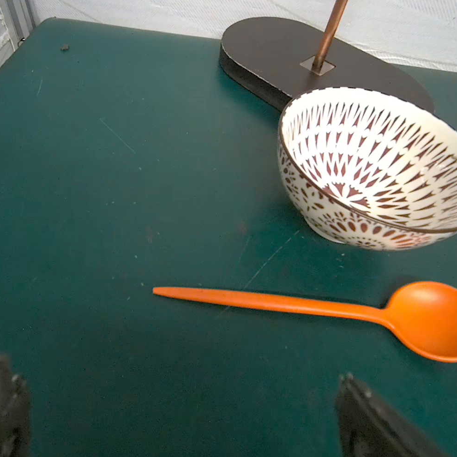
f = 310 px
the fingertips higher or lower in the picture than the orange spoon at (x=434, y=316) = Lower.
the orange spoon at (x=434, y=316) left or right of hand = Right.
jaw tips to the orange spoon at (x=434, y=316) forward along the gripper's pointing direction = 63 mm.
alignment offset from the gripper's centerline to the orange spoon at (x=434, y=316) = 133 mm right; 30 mm down.
